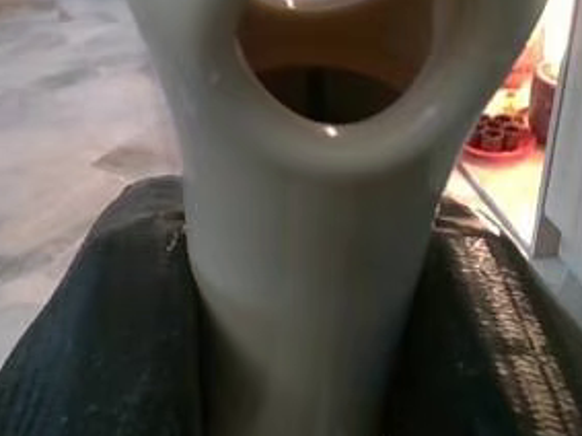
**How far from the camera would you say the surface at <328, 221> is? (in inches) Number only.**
2.5

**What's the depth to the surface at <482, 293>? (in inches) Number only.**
3.0

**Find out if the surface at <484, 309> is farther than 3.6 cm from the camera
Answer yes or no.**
yes

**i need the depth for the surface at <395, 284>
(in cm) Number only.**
7.0

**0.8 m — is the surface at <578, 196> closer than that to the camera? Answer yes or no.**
no

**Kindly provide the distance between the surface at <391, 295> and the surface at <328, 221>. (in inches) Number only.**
0.4

